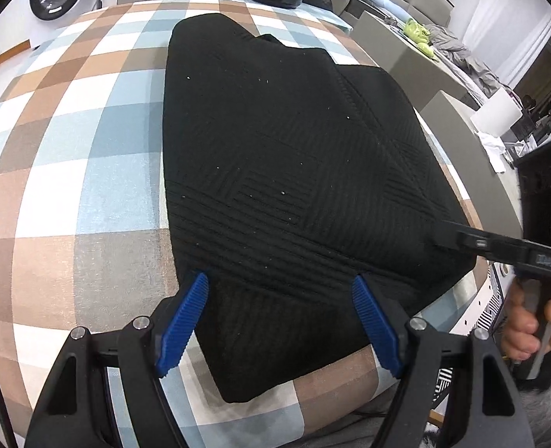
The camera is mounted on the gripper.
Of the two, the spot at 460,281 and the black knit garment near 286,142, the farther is the spot at 460,281.
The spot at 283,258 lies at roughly 13.8 cm from the camera.
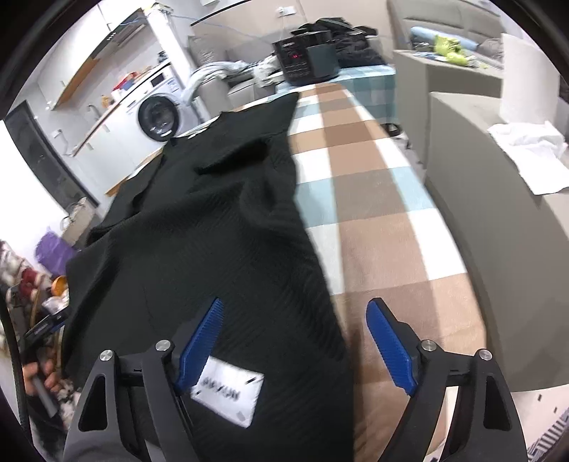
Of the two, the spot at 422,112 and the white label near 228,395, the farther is the spot at 422,112.
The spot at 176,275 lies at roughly 19.5 cm from the camera.
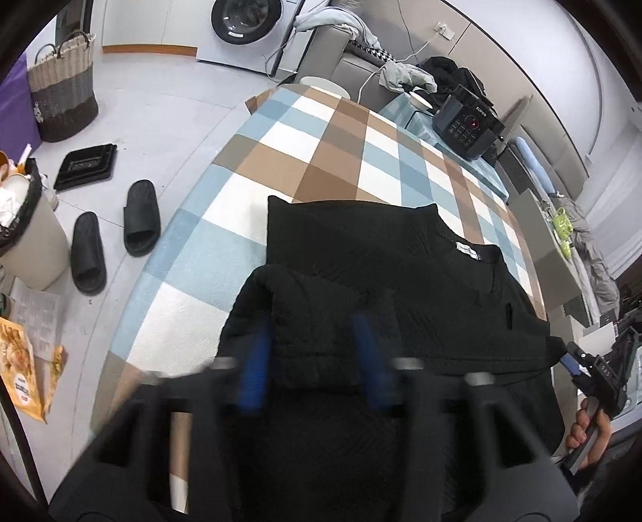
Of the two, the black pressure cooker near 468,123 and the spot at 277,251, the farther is the black pressure cooker near 468,123.
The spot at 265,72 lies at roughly 134.6 cm from the camera.
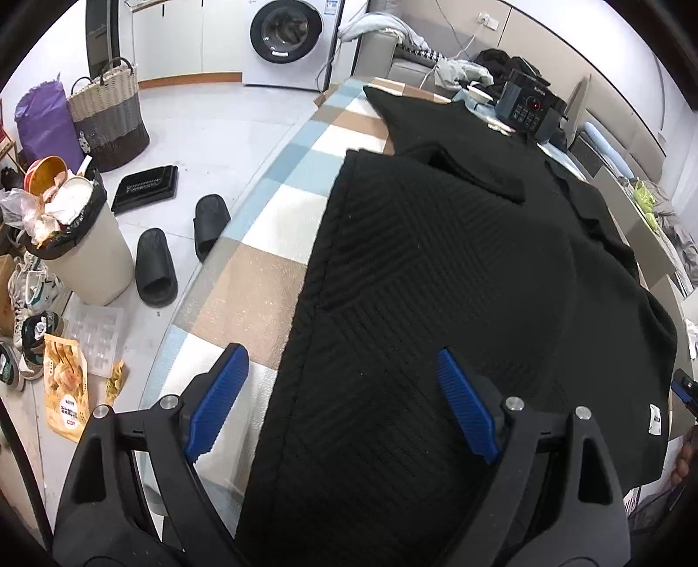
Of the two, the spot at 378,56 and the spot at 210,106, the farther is the spot at 210,106.
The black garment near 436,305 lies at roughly 13.6 cm from the camera.
